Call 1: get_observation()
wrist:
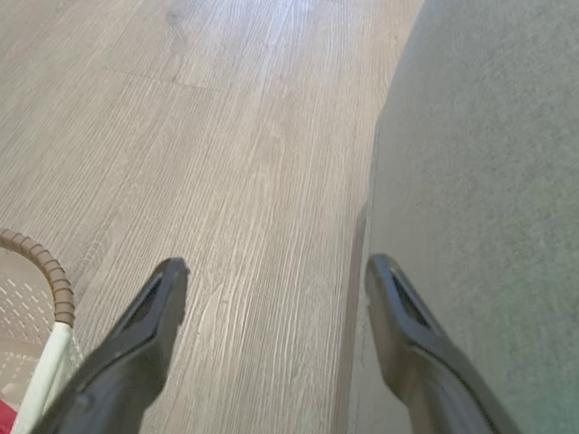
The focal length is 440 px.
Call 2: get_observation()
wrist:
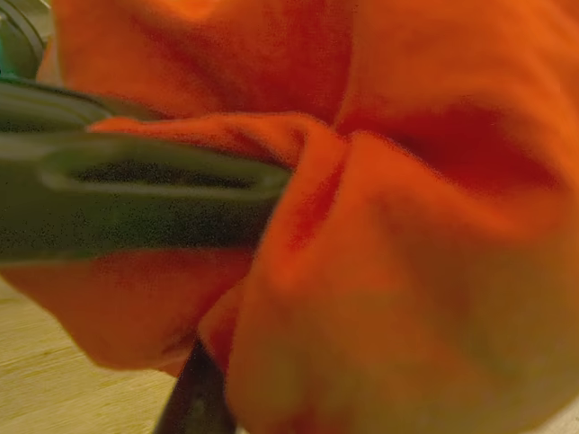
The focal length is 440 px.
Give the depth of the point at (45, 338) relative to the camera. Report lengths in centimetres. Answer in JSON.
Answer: {"value_cm": 75.1}
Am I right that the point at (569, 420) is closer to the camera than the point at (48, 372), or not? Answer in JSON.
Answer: {"value": false}
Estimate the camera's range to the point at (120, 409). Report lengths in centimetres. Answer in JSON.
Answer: {"value_cm": 67.6}
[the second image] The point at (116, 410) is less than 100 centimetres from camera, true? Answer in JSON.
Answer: {"value": true}
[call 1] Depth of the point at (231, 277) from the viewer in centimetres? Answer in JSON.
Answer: {"value_cm": 45.0}
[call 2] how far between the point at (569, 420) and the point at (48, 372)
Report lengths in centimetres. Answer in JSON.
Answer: {"value_cm": 99.5}
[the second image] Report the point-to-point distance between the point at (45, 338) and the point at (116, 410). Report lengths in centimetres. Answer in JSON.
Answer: {"value_cm": 19.3}
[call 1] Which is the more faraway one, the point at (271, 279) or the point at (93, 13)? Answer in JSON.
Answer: {"value": "point at (93, 13)"}
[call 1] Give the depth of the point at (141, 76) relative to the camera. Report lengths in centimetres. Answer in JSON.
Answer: {"value_cm": 60.6}
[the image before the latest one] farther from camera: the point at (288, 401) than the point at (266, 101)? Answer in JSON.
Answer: {"value": false}
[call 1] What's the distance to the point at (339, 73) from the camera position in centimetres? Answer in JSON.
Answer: {"value_cm": 66.9}
